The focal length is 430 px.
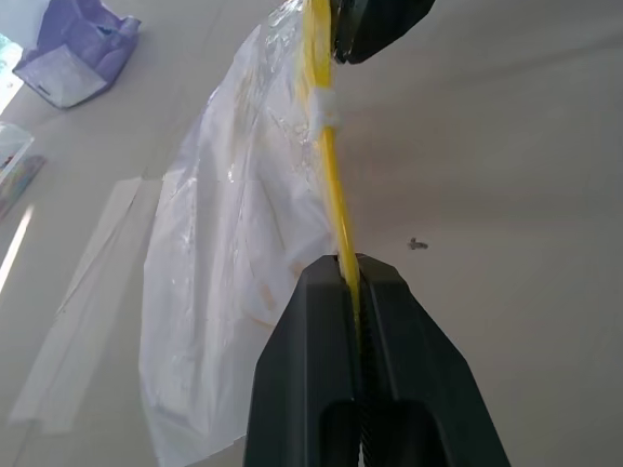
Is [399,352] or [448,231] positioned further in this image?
[448,231]

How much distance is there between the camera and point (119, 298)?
0.814 feet

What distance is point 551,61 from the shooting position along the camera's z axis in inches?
7.64

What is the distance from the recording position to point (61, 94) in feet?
1.53

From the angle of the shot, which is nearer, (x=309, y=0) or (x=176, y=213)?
(x=309, y=0)

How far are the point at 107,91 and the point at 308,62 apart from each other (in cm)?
41.1

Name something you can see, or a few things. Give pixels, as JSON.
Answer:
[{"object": "crinkled film", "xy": [227, 243]}]

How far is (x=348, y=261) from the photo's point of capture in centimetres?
8.4

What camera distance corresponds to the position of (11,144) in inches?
17.30

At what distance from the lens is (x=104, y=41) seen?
443mm

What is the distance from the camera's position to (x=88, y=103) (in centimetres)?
46.3

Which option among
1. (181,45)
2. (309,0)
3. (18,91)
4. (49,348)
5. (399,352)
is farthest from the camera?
(18,91)

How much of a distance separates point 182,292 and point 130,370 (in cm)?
4.7

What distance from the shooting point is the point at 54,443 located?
0.21m

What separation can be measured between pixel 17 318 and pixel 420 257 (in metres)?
0.28

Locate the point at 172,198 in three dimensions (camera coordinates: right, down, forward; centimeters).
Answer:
(-8.9, -2.2, 27.2)

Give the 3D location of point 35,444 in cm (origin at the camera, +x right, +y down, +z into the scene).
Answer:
(-14.3, 11.0, 21.4)

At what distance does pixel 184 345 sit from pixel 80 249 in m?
0.16
